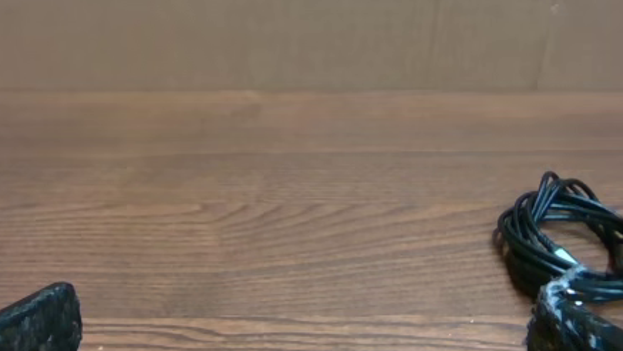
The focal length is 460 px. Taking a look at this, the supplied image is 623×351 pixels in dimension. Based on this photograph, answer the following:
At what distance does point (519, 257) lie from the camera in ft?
1.076

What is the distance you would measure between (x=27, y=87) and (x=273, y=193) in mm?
422

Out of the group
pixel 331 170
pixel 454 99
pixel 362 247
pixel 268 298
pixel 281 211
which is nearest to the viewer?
pixel 268 298

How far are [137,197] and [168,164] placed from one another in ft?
0.180

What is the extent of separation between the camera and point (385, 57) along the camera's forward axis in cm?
59.0

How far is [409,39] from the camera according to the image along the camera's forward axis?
57.8 cm

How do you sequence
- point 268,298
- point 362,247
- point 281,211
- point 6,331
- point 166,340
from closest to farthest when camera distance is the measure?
1. point 6,331
2. point 166,340
3. point 268,298
4. point 362,247
5. point 281,211

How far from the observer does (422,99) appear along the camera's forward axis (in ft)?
1.926

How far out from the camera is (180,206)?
40.4 centimetres

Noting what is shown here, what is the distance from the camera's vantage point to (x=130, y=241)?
1.206 ft

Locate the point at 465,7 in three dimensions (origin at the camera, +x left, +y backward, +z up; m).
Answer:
(-0.189, -0.557, 0.206)

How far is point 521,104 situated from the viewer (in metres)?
0.573

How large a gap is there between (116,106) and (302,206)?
0.315m

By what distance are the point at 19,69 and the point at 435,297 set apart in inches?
23.30

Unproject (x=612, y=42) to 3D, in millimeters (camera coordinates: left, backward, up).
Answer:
(-386, -580, 171)

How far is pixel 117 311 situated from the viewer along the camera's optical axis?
311 millimetres

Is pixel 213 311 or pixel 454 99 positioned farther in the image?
pixel 454 99

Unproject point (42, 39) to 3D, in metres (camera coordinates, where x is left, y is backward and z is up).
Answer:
(0.345, -0.578, 0.174)

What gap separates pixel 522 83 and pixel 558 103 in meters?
0.054

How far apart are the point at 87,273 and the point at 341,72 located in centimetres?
39.0

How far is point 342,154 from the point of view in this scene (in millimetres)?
476

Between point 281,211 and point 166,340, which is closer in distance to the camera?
point 166,340

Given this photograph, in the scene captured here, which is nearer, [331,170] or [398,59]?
[331,170]
